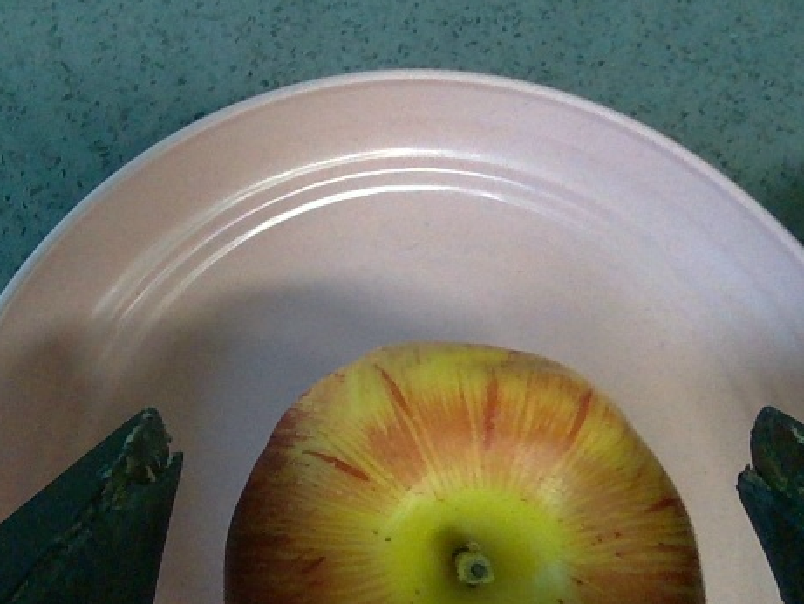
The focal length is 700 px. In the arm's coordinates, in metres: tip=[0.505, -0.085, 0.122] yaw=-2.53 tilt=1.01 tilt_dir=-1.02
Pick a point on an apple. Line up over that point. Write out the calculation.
Apple: pixel (452, 514)
Where the gripper would land: (445, 418)
Error right in the picture ≈ 0.000 m
Error up in the picture ≈ -0.014 m
Picture right, in the arm's axes = (cos(yaw), sin(yaw)) = (cos(-2.53), sin(-2.53)) = (-0.819, -0.574)
Picture up, in the arm's axes = (-sin(yaw), cos(yaw)) = (0.574, -0.819)
Move = error right × picture right + error up × picture up = 0.000 × (-0.819, -0.574) + (-0.014) × (0.574, -0.819) = (-0.008, 0.011) m
New position = tip + move = (0.505, -0.085) + (-0.008, 0.011) = (0.497, -0.074) m
Distance to move = √((-0.008)² + 0.011²) = 0.014 m
Already lined up (within 0.02 m)? 0.014 < 0.02, so yes
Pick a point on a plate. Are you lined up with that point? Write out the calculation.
Plate: pixel (328, 219)
Where the gripper would land: (445, 418)
Error right in the picture ≈ -0.018 m
Error up in the picture ≈ 0.064 m
Picture right, in the arm's axes = (cos(yaw), sin(yaw)) = (cos(-2.53), sin(-2.53)) = (-0.819, -0.574)
Picture up, in the arm's axes = (-sin(yaw), cos(yaw)) = (0.574, -0.819)
Move = error right × picture right + error up × picture up = -0.018 × (-0.819, -0.574) + 0.064 × (0.574, -0.819) = (0.051, -0.042) m
New position = tip + move = (0.505, -0.085) + (0.051, -0.042) = (0.556, -0.127) m
Distance to move = √(0.051² + (-0.042)²) = 0.066 m
Lined up (within 0.02 m)? 0.066 ≥ 0.02, so no
